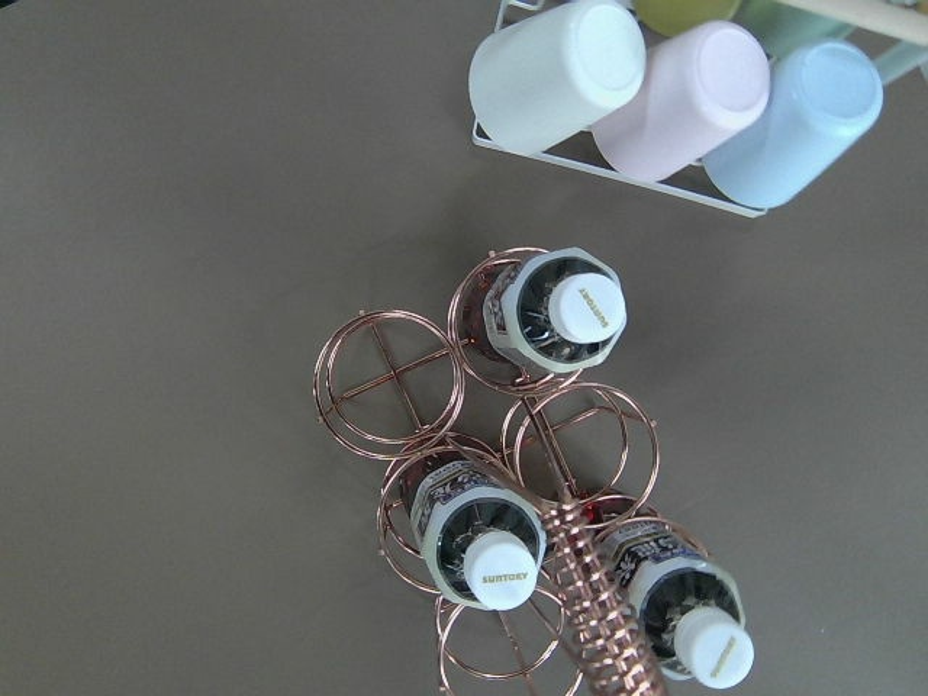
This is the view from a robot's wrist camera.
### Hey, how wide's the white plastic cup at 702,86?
About 6.0 cm

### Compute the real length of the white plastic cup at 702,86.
About 10.1 cm

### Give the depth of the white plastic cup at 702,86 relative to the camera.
About 33.3 cm

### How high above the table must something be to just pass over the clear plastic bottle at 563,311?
About 18.1 cm

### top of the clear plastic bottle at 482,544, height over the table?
About 19.3 cm

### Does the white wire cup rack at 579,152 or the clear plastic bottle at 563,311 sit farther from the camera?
The white wire cup rack

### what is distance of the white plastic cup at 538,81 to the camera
About 34.2 cm

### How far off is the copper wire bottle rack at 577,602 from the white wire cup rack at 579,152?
About 32.2 cm

